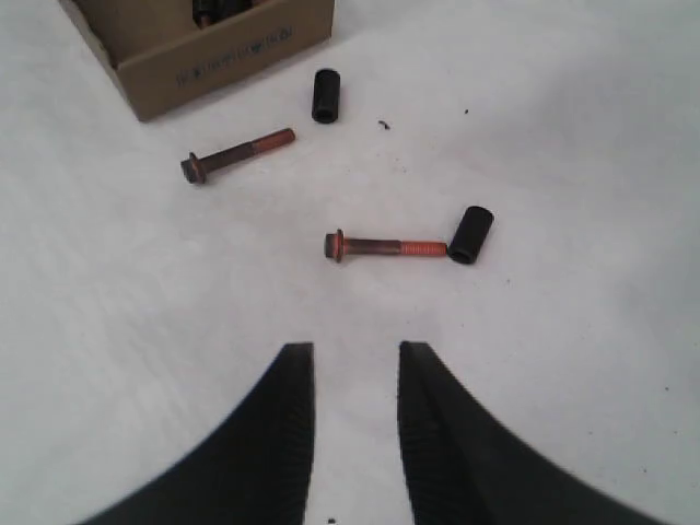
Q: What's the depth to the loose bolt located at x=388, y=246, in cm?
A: About 31.6 centimetres.
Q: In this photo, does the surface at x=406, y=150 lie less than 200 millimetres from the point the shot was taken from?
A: No.
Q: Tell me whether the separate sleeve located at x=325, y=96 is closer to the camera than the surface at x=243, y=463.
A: No.
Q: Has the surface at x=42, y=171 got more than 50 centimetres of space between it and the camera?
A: No.
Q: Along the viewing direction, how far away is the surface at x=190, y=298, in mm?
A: About 303 millimetres.
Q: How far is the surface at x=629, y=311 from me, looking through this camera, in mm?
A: About 321 millimetres.
